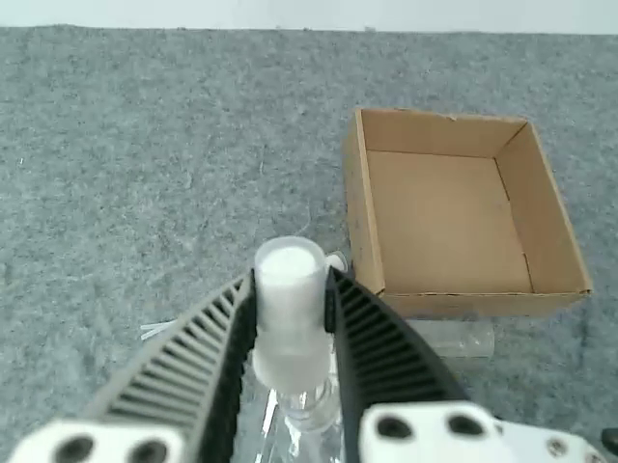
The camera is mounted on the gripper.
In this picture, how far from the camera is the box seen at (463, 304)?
34.1 centimetres

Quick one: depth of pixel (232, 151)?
42.8 centimetres

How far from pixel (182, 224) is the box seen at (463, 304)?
24.5 centimetres

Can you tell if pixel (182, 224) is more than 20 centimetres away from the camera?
yes

